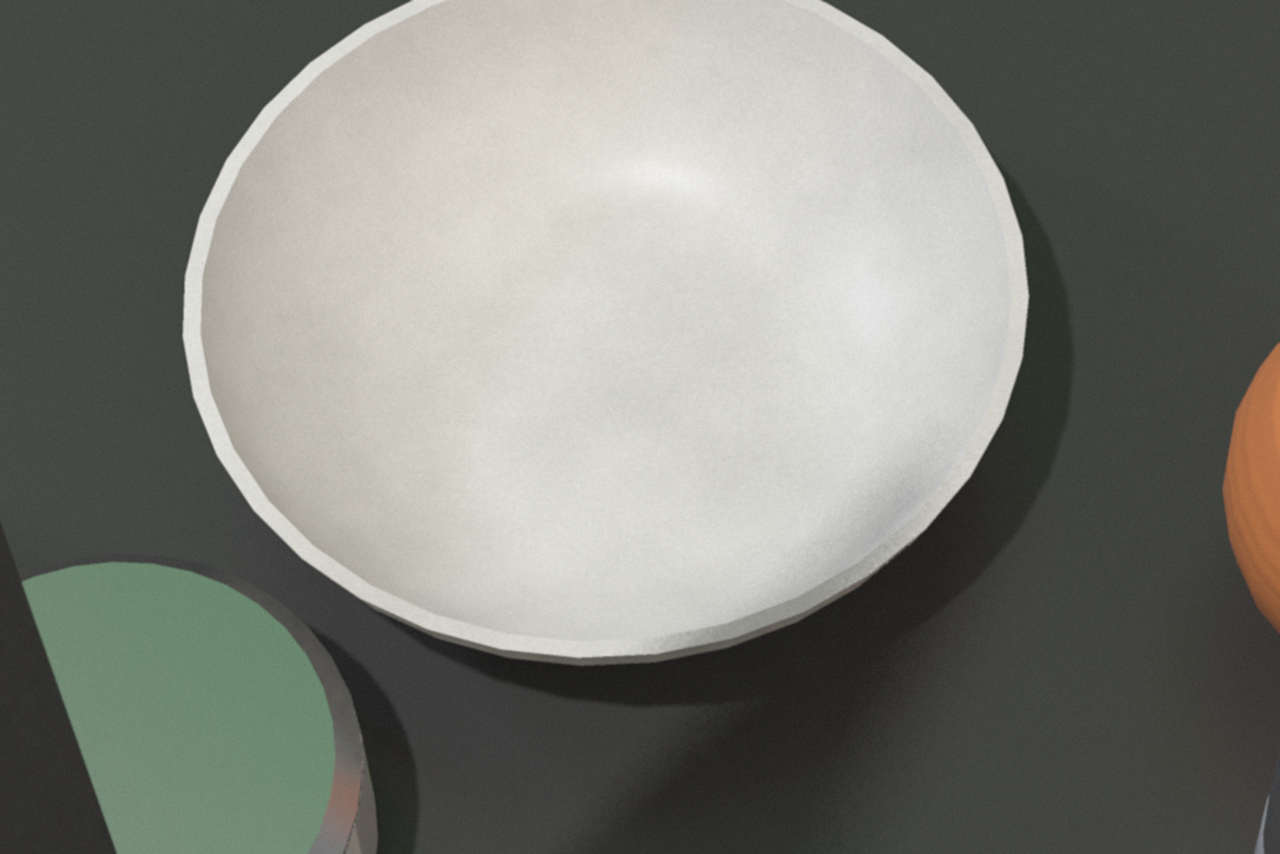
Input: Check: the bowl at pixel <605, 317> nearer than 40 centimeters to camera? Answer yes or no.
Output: No.
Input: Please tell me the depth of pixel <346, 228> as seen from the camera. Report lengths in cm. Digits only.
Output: 68.7
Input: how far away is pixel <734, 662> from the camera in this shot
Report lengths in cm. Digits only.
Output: 65.3
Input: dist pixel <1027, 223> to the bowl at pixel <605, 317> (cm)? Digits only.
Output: 8.2
